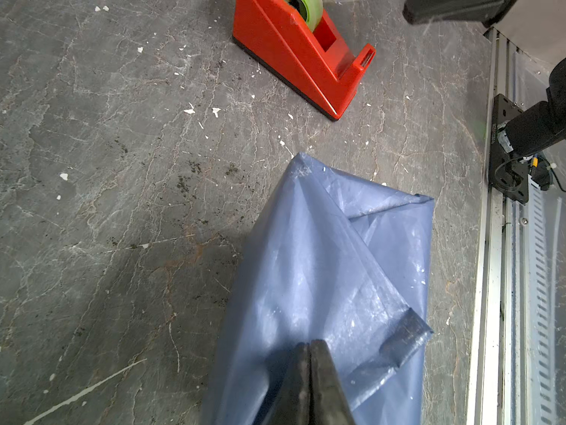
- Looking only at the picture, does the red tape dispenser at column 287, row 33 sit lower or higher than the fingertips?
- higher
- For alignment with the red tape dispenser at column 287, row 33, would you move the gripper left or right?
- left
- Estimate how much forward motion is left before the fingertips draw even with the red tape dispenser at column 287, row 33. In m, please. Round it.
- approximately 0.25 metres
